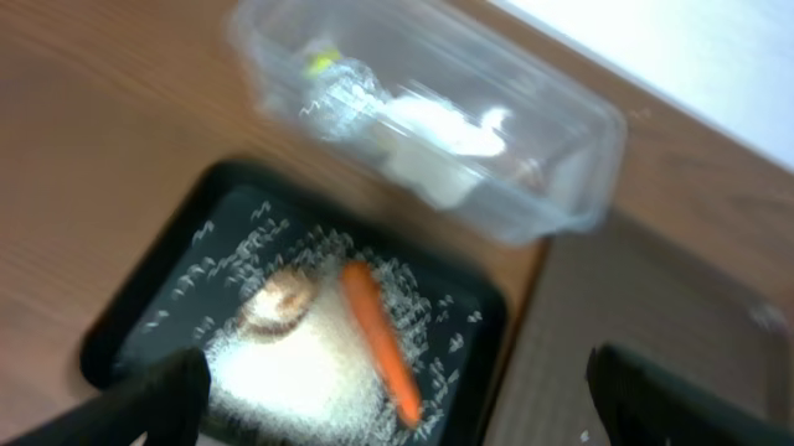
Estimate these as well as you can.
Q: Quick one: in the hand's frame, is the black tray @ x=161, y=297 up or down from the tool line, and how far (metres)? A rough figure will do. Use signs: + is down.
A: 0.11
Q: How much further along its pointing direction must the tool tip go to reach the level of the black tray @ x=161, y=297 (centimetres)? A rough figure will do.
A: 18
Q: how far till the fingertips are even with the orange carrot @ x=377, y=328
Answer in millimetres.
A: 176
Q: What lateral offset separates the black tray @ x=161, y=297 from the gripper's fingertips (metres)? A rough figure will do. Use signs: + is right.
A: -0.18
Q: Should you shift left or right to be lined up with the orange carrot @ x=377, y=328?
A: left
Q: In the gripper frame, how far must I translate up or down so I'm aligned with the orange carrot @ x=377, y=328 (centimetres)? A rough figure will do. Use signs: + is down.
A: 14
